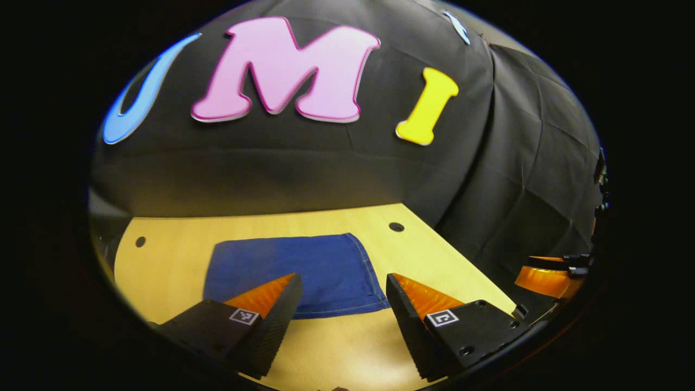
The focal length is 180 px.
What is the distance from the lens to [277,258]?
33.8 cm

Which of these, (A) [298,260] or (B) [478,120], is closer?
(A) [298,260]

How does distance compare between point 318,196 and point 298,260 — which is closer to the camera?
point 298,260

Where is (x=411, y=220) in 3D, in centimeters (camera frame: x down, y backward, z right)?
(9.2, -61.5, 24.1)

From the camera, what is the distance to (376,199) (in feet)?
1.888

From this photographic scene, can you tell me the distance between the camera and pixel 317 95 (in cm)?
29.0

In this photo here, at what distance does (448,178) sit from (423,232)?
30.8 centimetres

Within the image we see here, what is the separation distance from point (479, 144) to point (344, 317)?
2.970 feet

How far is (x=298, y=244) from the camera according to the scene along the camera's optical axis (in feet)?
1.278

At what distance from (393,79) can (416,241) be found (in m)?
0.538

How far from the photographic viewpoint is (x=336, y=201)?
51.4 centimetres

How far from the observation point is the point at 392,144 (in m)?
0.451

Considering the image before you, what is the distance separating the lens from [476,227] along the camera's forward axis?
68.0 cm

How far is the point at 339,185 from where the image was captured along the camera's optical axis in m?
0.477

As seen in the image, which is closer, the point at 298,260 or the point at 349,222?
the point at 298,260

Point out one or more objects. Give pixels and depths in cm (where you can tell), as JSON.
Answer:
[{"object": "table", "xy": [178, 272]}, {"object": "jeans", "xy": [322, 272], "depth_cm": 32.8}]

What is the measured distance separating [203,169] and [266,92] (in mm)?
228

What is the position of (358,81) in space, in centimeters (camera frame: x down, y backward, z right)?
(-29.1, -29.9, 2.6)
